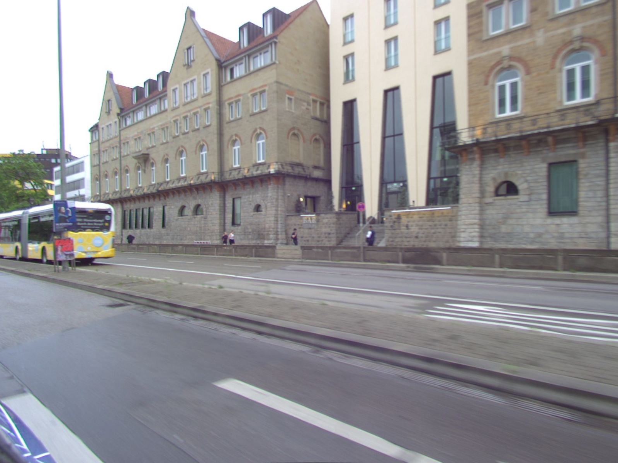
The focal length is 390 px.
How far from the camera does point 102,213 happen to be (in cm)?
2031

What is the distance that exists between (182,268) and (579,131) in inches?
755

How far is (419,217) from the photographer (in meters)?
21.9

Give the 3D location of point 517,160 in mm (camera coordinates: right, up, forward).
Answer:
(9854, 3286, 18044)

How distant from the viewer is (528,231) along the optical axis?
17.7 meters

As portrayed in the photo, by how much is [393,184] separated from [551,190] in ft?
40.2

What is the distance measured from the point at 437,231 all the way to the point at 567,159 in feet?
22.7

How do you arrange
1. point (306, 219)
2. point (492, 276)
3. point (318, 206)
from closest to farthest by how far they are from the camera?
point (492, 276) → point (306, 219) → point (318, 206)

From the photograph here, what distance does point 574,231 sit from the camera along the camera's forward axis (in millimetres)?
16459

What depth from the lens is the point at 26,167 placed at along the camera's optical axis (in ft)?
241

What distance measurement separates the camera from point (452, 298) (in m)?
9.19

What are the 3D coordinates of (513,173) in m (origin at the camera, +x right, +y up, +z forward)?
(9.69, 2.66, 18.05)

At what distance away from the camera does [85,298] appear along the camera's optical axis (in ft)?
33.4

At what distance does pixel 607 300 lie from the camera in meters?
8.68

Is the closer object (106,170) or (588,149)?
(588,149)

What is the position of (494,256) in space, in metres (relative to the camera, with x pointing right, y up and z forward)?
(7.30, -0.97, 15.07)

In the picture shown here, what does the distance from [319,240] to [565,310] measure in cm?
1994

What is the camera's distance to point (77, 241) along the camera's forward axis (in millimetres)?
19222

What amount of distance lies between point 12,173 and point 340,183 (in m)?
78.4

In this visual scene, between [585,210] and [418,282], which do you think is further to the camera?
[585,210]

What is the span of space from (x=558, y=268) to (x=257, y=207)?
863 inches

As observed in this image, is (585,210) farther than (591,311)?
Yes

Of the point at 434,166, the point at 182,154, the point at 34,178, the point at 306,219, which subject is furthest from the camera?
the point at 34,178
